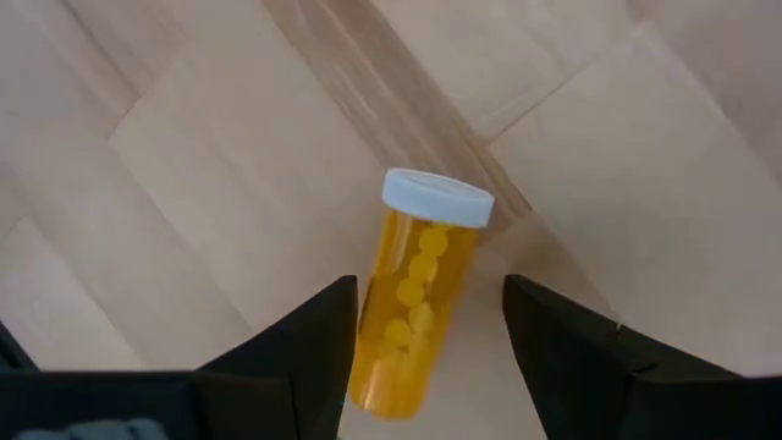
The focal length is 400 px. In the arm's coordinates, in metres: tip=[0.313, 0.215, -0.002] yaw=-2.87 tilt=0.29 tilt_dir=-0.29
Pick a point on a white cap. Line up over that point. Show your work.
White cap: at (438, 198)
Where the gripper would land: (430, 289)
Offset right in the picture ≈ 0.004 m
Offset up in the picture ≈ 0.028 m
Picture right, in the arm's axes = (cos(yaw), sin(yaw)) = (cos(-2.87), sin(-2.87)) = (-0.963, -0.268)
Picture up, in the arm's axes = (-sin(yaw), cos(yaw)) = (0.268, -0.963)
Move = offset right · picture right + offset up · picture up = 0.004 · (-0.963, -0.268) + 0.028 · (0.268, -0.963) = (0.004, -0.028) m
Target = tip + move = (0.313, 0.215) + (0.004, -0.028) = (0.317, 0.187) m
Length of the move = √(0.004² + (-0.028)²) = 0.028 m
Lined up already (within 0.02 m)? 0.028 ≥ 0.02, so no
